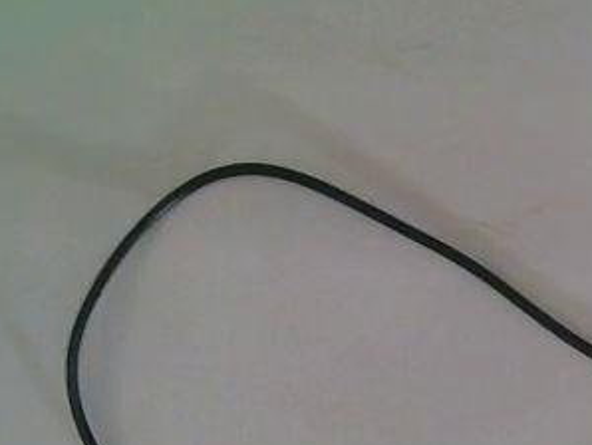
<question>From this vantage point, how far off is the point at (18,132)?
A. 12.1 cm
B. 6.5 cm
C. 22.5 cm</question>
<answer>C</answer>
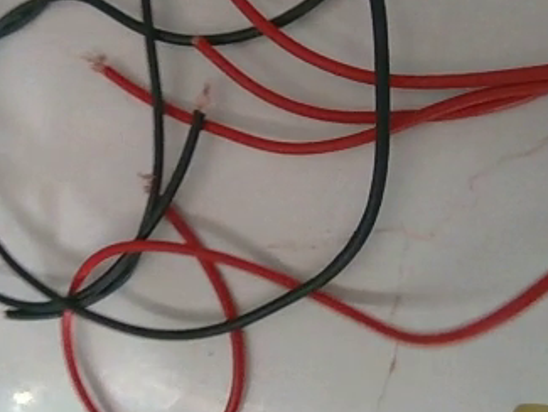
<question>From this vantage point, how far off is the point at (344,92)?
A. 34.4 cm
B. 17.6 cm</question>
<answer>B</answer>
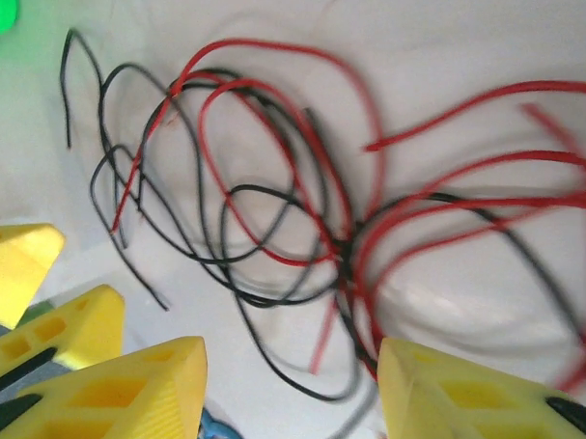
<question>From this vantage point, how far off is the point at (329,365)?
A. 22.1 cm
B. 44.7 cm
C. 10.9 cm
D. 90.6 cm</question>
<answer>A</answer>
